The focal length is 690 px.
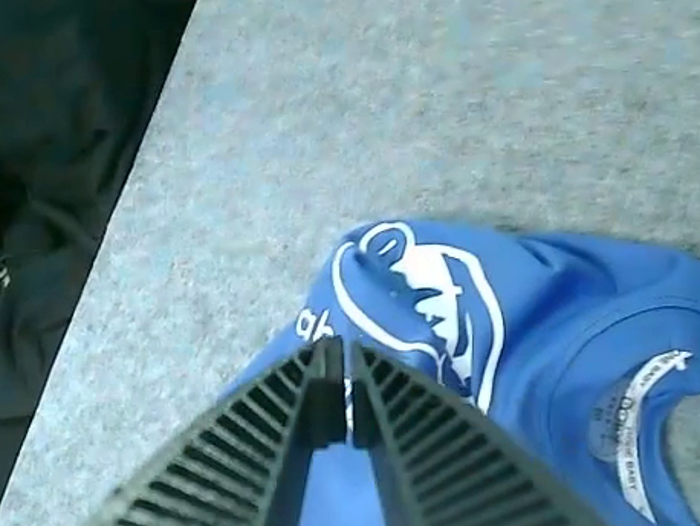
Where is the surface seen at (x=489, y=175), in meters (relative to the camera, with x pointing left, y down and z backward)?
(-0.077, -0.048, -0.373)

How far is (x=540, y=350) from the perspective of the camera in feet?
0.985

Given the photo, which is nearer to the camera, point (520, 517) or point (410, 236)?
point (520, 517)

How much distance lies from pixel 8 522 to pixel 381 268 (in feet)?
0.964

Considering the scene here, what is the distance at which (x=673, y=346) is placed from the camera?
28.8 cm

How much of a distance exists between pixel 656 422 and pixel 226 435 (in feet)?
0.844

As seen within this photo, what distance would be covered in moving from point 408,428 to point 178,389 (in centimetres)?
33.5

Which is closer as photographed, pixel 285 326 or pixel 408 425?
pixel 408 425

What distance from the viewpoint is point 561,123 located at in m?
0.364

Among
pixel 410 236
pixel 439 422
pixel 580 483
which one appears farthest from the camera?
pixel 410 236

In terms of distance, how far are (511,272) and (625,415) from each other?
0.266 ft

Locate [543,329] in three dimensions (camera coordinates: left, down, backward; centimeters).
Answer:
(-8.7, 3.0, -30.8)

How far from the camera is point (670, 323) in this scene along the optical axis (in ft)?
0.947

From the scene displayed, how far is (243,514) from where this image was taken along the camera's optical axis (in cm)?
9.0

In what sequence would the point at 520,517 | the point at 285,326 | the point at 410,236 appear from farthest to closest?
1. the point at 285,326
2. the point at 410,236
3. the point at 520,517

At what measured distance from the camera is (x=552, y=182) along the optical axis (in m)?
0.357

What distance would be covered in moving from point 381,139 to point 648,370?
19.6 cm

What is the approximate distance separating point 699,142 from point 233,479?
0.314 metres

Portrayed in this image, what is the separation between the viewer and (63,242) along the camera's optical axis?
2.740ft

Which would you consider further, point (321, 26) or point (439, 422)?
point (321, 26)

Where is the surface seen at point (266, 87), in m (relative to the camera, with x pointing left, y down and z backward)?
(0.055, -0.115, -0.451)

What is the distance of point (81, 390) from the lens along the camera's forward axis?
0.447m

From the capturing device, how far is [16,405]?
0.829 metres
